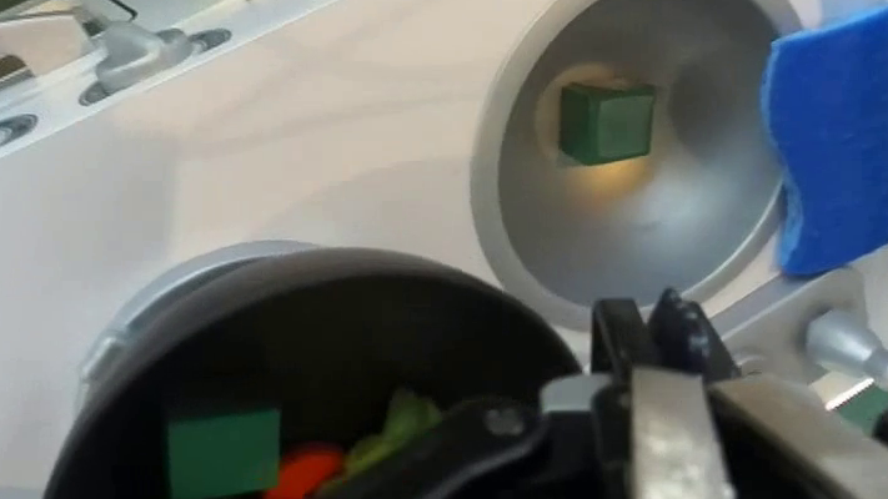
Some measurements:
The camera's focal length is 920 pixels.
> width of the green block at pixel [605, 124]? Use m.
Somewhere near 0.043 m.
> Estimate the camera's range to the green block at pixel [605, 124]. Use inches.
Estimated at 16.1 in.
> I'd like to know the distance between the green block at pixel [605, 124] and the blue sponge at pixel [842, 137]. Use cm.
approx 10.0 cm
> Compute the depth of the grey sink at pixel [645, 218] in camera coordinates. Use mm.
434 mm.
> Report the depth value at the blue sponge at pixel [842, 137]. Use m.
That's 0.388 m.
